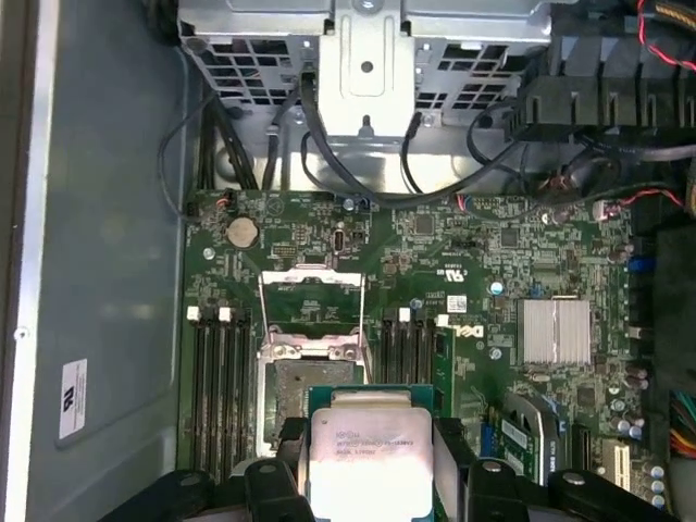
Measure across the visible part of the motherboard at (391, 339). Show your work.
Real size ≈ 30.1 cm
Endpoints: (182, 328), (629, 353)
Size in pixels = √((629 - 182)² + (353 - 328)²) = 448 px
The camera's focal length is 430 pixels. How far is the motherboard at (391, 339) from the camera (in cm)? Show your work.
Distance = focal length × real size / size in pixels = 430 × 30.1 / 448 = 28.9 cm
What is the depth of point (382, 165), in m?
0.310
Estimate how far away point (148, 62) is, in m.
0.238
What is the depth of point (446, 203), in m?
0.295
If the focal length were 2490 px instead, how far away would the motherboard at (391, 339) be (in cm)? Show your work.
Distance = focal length × real size / size in pixels = 2490 × 30.1 / 448 = 167.3 cm
